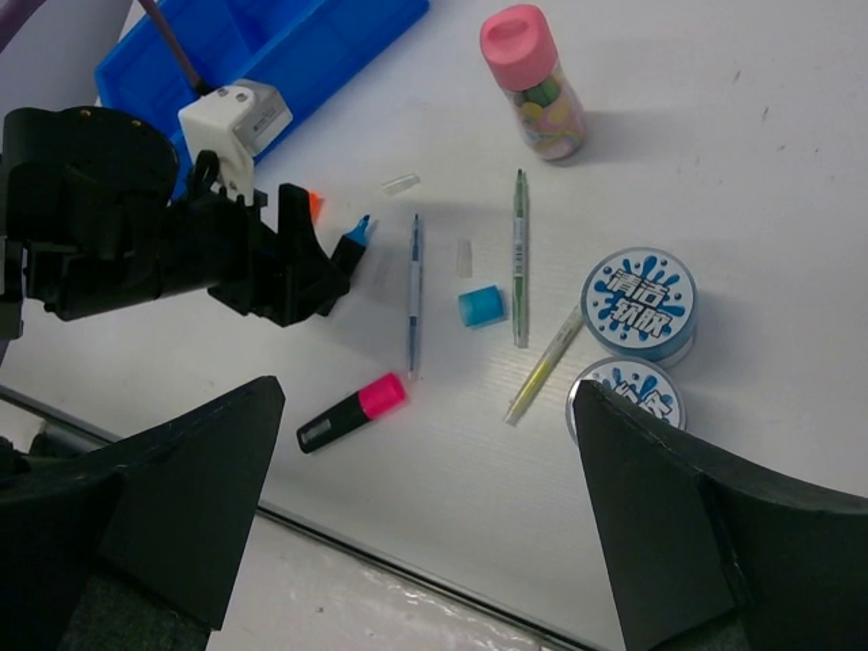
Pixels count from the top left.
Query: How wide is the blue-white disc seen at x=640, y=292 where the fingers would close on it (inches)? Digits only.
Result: 2.5
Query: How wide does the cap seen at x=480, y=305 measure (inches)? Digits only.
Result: 1.3
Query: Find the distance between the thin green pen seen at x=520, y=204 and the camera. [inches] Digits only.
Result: 16.5
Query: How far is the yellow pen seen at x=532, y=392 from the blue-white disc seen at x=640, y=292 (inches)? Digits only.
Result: 4.6
